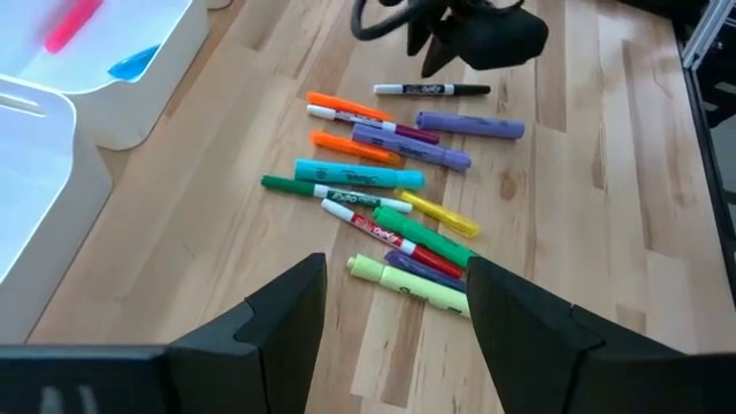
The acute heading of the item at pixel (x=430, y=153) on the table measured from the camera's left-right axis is 12 deg.
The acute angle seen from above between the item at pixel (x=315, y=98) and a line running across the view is 13 deg.
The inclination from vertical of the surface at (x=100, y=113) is 10 deg.
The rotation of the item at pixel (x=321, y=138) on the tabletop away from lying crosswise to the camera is 12 deg.
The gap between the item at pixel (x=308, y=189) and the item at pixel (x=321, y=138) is 1.6 in.
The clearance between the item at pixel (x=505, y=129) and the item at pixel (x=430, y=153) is 1.0 in.
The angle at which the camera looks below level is 63 deg.
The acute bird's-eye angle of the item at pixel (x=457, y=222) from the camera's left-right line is 28 deg.
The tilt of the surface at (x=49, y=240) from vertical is 5 deg.
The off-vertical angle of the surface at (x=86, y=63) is 88 deg.
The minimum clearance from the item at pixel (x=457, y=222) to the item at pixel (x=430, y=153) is 1.5 in.
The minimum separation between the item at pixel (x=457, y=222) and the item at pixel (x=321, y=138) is 1.1 in.
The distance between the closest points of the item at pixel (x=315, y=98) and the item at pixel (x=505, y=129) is 1.0 in.
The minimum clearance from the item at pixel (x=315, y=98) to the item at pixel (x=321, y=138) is 1.3 in.
